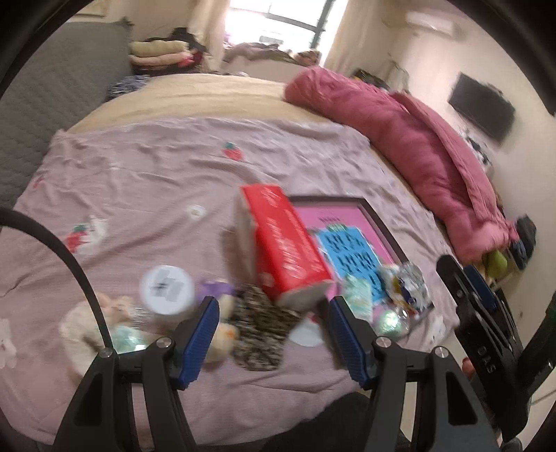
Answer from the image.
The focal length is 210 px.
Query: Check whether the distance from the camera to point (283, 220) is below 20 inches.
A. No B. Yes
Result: B
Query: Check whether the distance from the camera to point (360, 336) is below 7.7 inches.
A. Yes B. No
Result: A
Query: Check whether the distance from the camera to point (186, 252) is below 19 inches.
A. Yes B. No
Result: A
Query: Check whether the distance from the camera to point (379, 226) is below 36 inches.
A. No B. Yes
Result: B
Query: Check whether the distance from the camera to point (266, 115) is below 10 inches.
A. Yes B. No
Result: B
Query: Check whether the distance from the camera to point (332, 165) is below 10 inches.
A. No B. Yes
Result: A
